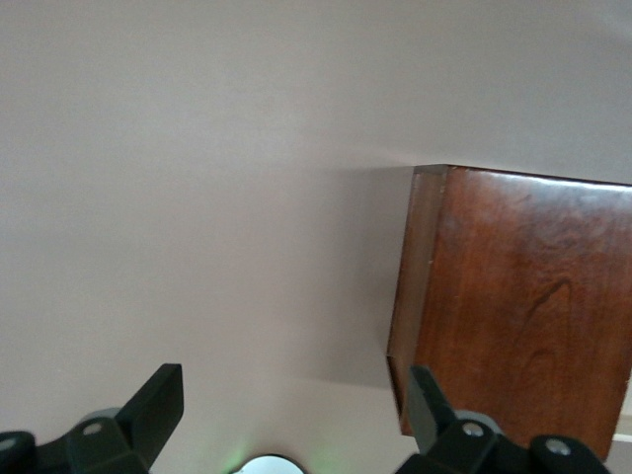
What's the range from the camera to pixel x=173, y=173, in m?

0.670

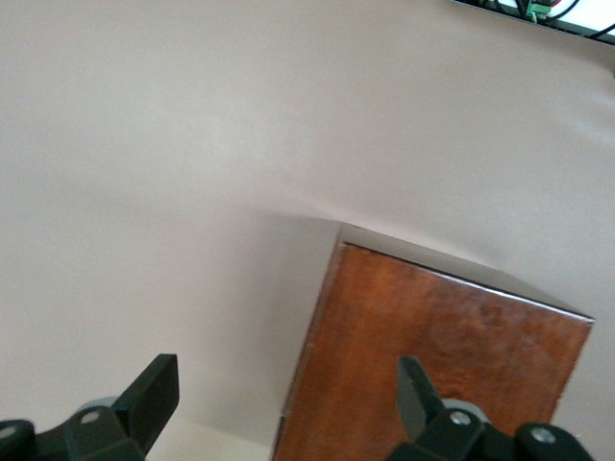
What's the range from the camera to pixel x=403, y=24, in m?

0.538

